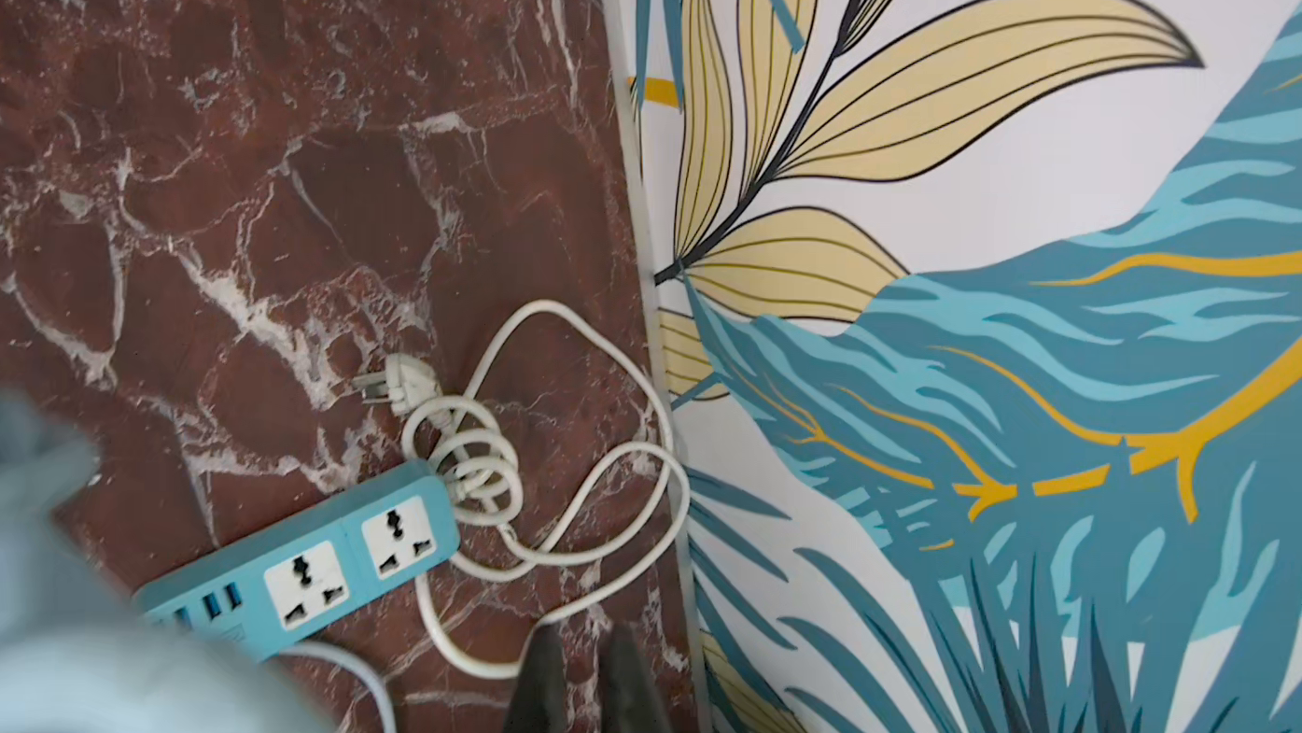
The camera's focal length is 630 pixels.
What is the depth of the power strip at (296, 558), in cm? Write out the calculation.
Real size ≈ 5.7 cm
Edge pixels: (279, 522), (329, 623)
Size in the image = √((329 - 279)² + (623 - 522)²) = 113 px
Depth = focal length × real size / size in the image = 630 × 5.7 / 113 = 31.8 cm
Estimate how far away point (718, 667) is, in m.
0.61
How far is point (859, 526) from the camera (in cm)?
47.0
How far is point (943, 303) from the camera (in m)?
0.40
